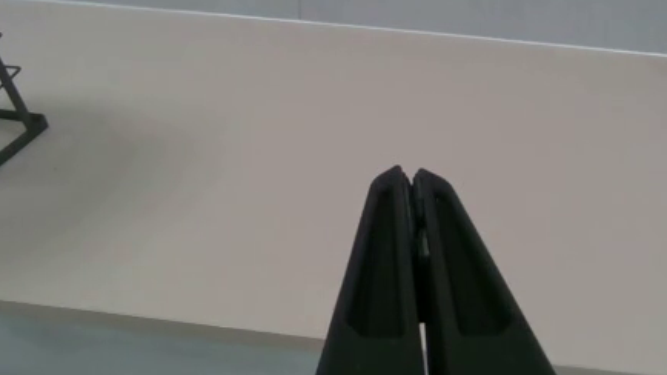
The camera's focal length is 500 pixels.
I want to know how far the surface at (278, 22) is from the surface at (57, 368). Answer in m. around 0.521m
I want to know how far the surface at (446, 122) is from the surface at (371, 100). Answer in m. around 0.090m
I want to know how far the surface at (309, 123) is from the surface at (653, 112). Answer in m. around 0.394m
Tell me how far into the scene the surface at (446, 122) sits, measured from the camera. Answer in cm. around 53.1cm
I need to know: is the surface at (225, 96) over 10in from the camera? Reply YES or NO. YES
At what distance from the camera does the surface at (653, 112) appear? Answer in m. around 0.543m
